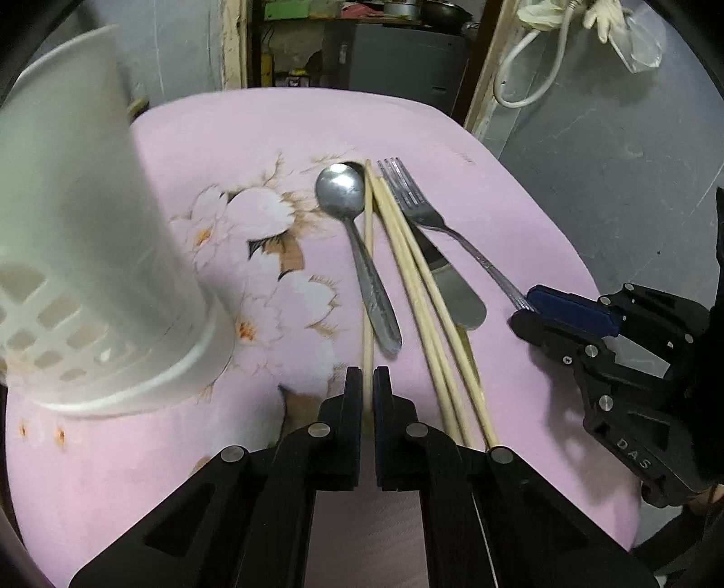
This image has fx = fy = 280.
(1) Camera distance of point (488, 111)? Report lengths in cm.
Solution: 63.5
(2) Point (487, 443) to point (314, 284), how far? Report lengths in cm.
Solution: 11.8
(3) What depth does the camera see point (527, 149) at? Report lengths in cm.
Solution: 65.4
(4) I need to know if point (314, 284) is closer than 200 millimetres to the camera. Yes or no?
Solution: Yes.
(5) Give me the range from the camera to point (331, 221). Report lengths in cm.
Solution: 16.9
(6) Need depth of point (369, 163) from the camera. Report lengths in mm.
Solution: 206
